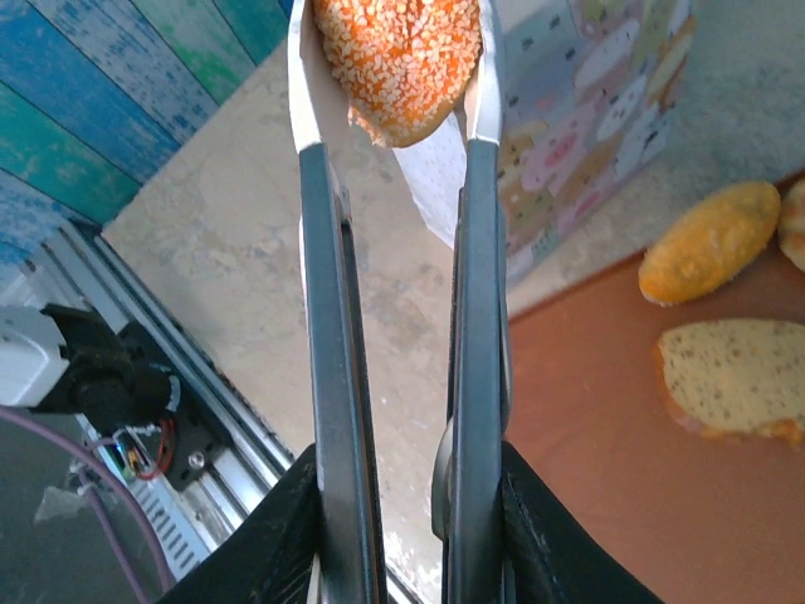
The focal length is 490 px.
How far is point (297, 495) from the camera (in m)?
0.072
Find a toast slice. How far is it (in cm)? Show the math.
Position in the image: (736, 378)
Edge pixels: (729, 318), (729, 434)
Size in the image = 434 - 318 = 116 px
Actual size ≈ 8.5 cm
Depth = focal length * actual size / size in the image = 490 * 8.5 / 116 = 35.9 cm
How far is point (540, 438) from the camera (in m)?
0.398
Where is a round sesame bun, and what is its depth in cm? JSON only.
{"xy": [396, 57], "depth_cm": 14.1}
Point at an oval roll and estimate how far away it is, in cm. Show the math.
Position in the image: (708, 243)
Edge pixels: (647, 299), (775, 188)
Size in the image = sqrt((775 - 647)^2 + (299 - 188)^2) = 169 px
Actual size ≈ 11.9 cm
Depth = focal length * actual size / size in the image = 490 * 11.9 / 169 = 34.5 cm
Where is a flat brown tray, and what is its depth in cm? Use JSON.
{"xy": [591, 428], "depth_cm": 38.9}
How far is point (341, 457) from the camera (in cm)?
8.1
